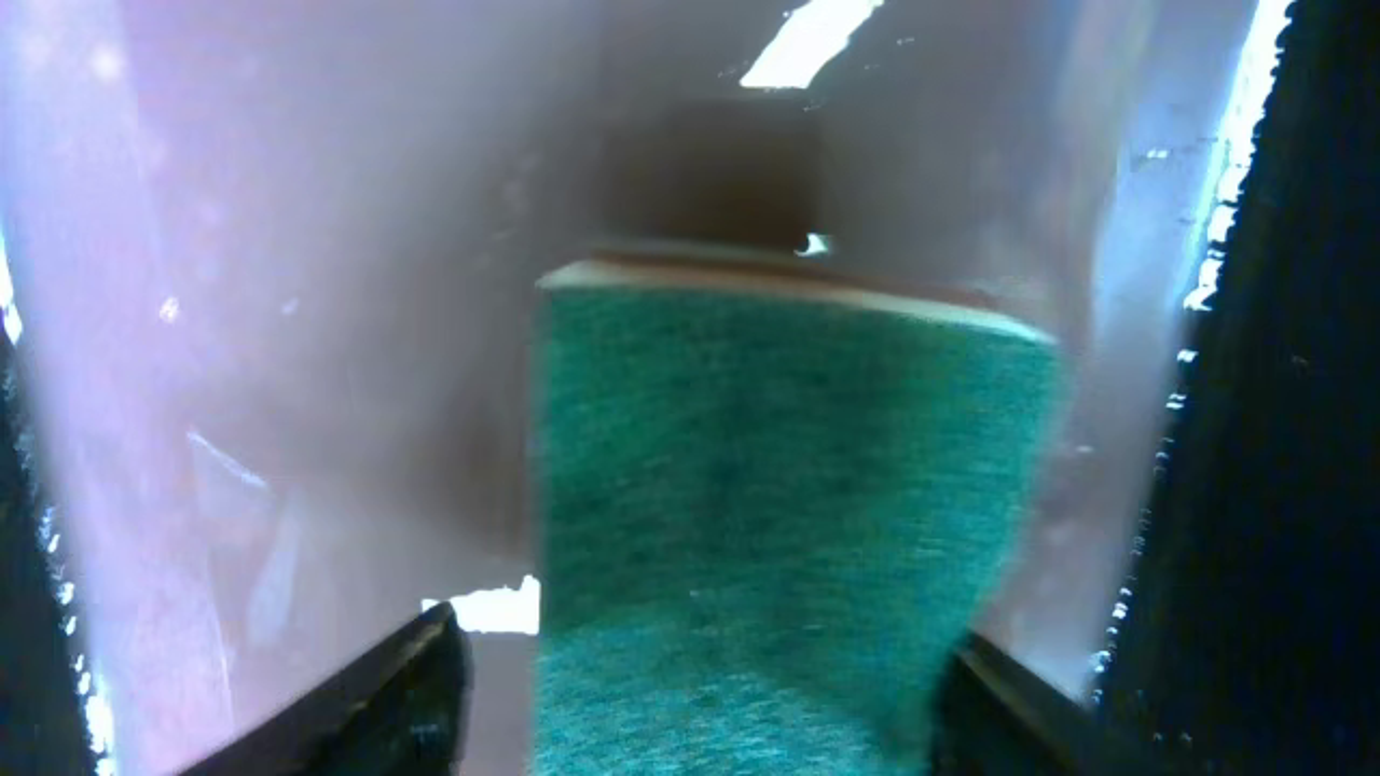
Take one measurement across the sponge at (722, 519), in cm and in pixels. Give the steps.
Real size ≈ 5.2 cm
Endpoints: (541, 518), (1013, 521)
Size in the image = sqrt((1013 - 541)^2 + (521 - 518)^2) = 472 px
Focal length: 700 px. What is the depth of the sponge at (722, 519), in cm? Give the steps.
Distance from the camera = focal length * real size / size in the image = 700 * 5.2 / 472 = 7.7 cm
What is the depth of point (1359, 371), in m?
0.078
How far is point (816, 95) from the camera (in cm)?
9.1
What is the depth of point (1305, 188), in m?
0.083
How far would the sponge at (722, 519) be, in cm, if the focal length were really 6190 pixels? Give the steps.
Distance from the camera = focal length * real size / size in the image = 6190 * 5.2 / 472 = 68.2 cm
